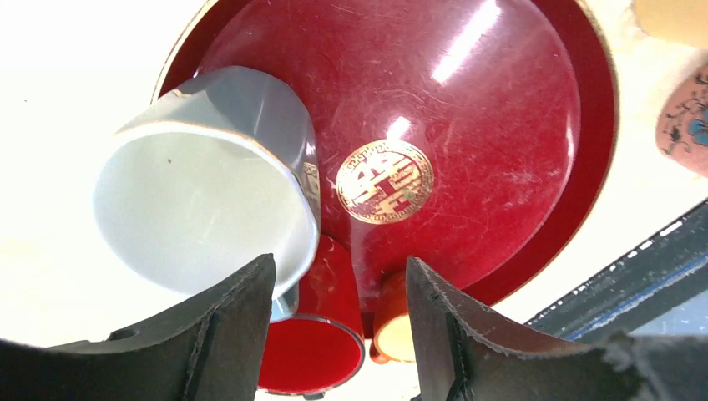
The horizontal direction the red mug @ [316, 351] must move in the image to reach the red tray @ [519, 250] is right.
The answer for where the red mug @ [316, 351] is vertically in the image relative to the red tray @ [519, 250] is down.
